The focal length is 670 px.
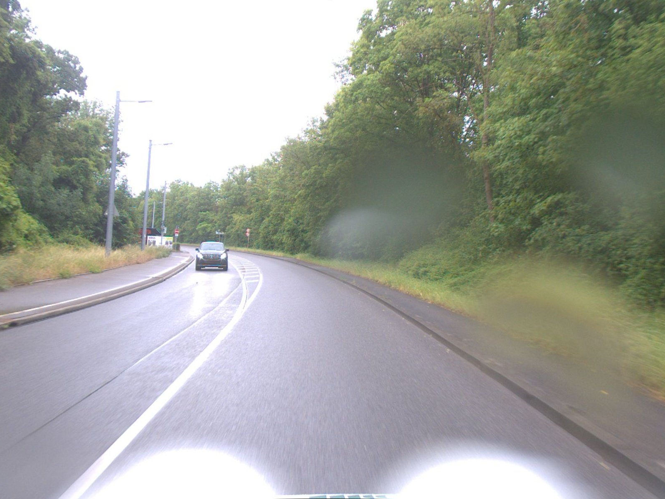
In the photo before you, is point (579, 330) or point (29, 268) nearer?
point (579, 330)

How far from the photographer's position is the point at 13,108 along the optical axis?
3686 centimetres

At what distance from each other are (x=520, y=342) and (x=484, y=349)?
3.71ft

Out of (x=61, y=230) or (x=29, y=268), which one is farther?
(x=61, y=230)

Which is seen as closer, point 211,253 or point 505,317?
point 505,317

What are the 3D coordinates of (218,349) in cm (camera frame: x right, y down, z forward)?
(-170, 141, 995)

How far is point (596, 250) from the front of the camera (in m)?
17.4

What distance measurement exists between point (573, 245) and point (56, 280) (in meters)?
16.3

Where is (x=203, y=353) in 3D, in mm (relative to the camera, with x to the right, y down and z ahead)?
(-1876, 1440, 9731)

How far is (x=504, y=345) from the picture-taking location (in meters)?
10.1

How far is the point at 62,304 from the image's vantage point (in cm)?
1580

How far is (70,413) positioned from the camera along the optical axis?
611cm

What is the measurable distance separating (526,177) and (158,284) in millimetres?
14178

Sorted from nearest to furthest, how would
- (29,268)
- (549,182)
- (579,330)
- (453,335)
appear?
(579,330), (453,335), (29,268), (549,182)

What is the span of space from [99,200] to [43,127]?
629 centimetres

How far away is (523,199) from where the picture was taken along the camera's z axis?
75.3 ft

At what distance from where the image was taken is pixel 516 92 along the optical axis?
21.6 m

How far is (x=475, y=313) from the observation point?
1435 centimetres

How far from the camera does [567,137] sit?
17.1 m

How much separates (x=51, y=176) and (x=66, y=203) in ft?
7.51

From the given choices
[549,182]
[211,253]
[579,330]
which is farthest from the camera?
[211,253]

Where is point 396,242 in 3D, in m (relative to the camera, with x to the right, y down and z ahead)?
(4.03, -0.43, 42.43)

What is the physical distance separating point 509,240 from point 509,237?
84 centimetres
